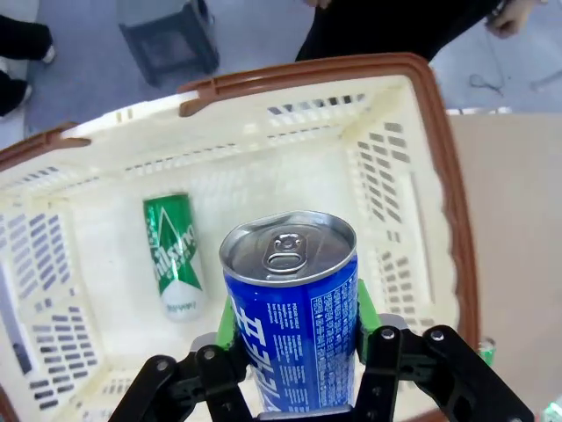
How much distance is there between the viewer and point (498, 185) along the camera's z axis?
1.280ft

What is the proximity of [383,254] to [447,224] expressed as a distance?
0.461 ft

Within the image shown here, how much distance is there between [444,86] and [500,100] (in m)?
0.354

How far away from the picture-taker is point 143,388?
89 mm

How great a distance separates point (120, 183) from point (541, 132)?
64.5cm

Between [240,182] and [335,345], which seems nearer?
[335,345]

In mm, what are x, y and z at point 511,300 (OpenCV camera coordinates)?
(356, 131, 394)

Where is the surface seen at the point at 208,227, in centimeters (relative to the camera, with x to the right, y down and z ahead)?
(-8.7, 1.3, 36.3)

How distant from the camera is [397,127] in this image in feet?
0.729

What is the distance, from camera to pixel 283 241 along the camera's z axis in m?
0.122

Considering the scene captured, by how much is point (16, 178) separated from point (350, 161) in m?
0.337

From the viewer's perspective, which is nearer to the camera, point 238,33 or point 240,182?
point 240,182

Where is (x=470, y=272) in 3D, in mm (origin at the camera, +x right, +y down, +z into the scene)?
(118, 35, 175)

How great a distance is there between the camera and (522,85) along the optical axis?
1.268m

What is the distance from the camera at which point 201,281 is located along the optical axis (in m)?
0.329

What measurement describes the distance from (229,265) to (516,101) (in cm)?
180.2

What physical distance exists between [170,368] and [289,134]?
258mm

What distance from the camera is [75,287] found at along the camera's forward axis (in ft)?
1.093

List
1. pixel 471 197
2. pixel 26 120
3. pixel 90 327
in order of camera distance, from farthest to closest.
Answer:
pixel 26 120 → pixel 471 197 → pixel 90 327

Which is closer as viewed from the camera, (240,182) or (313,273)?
(313,273)

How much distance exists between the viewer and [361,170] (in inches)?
12.96

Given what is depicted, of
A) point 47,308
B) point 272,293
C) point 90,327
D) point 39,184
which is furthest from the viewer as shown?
point 90,327

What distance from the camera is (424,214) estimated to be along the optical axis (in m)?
0.211
